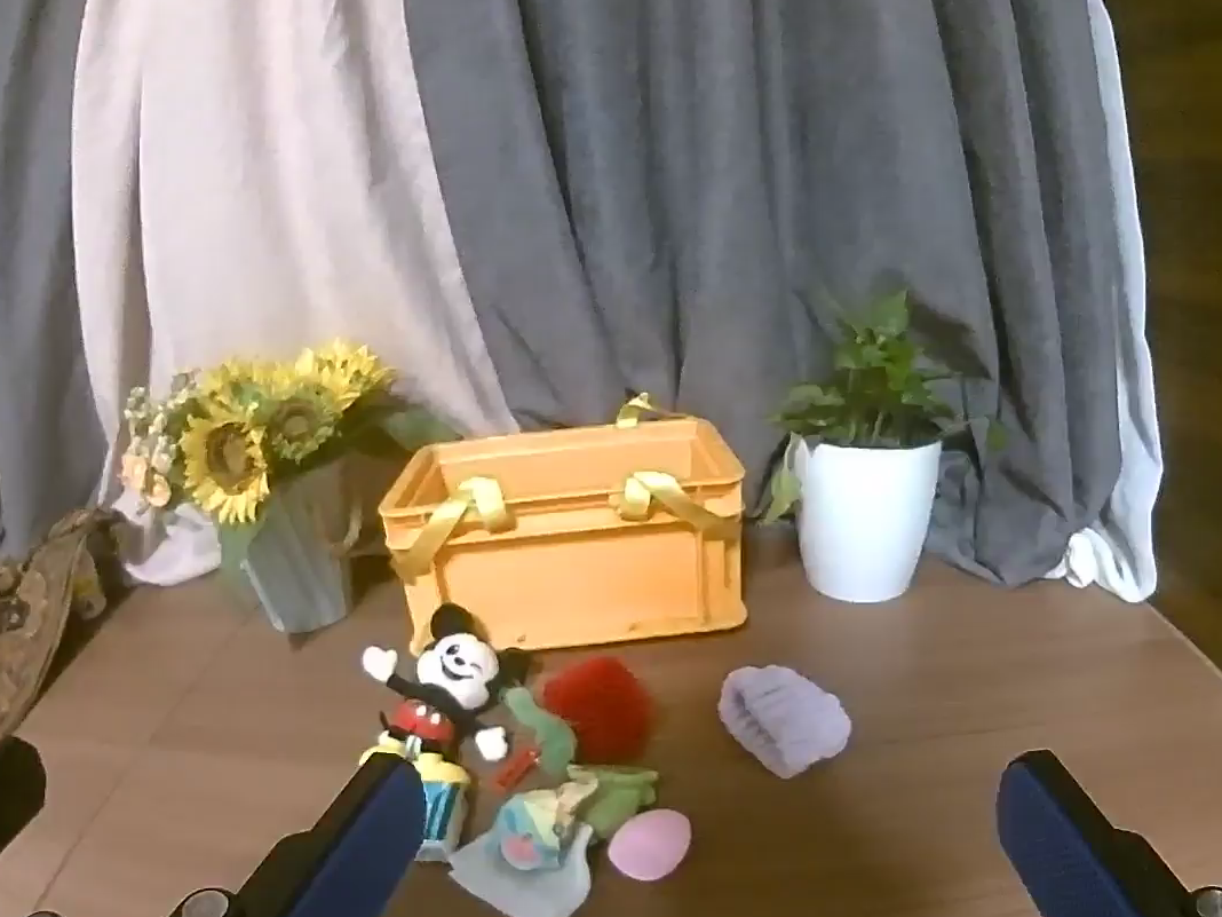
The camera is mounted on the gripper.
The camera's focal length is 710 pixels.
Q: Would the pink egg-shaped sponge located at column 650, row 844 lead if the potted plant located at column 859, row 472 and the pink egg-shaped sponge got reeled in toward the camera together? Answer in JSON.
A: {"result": "yes"}
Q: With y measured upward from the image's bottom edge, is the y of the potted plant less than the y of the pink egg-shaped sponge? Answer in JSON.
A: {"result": "no"}
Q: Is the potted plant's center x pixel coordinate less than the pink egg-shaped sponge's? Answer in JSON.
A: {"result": "no"}
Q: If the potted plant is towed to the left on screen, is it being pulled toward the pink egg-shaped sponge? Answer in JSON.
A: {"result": "yes"}
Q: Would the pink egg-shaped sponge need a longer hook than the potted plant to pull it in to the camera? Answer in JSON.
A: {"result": "no"}
